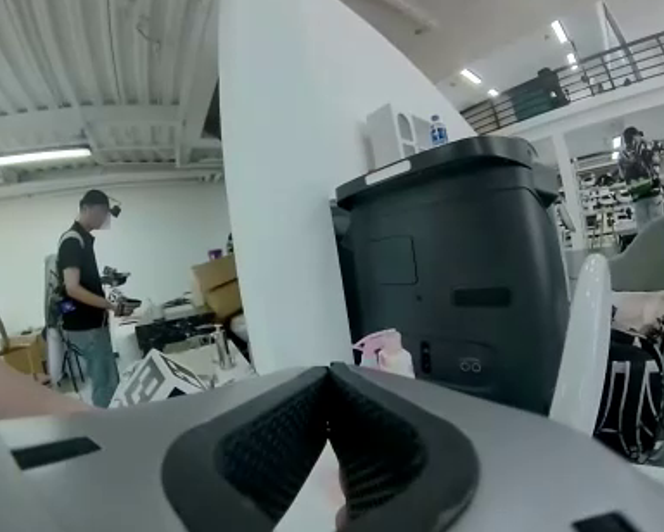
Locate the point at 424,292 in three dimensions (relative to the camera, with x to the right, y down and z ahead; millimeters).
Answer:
(216, 65, 594)

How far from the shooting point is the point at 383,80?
2.071 metres

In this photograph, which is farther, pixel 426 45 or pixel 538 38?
pixel 426 45

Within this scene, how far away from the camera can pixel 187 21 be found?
1202mm

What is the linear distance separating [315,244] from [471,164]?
1.385 ft

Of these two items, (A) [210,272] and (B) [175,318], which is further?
(A) [210,272]

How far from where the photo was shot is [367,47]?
6.562ft

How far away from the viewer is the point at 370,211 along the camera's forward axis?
68.0cm

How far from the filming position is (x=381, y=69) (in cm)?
207.8

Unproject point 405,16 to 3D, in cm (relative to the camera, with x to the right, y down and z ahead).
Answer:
(161.1, -529.3, 402.1)

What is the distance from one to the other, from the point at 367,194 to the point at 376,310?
0.318 metres

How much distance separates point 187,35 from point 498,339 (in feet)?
8.004

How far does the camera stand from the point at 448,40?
406.4cm

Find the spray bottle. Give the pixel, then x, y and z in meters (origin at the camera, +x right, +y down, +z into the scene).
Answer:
(381,351), at (0.086, 0.152, 0.450)

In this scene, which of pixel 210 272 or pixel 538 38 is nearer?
pixel 210 272

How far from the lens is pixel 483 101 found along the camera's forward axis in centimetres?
448.6

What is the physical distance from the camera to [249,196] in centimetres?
60.8

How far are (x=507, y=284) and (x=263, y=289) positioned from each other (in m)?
0.532
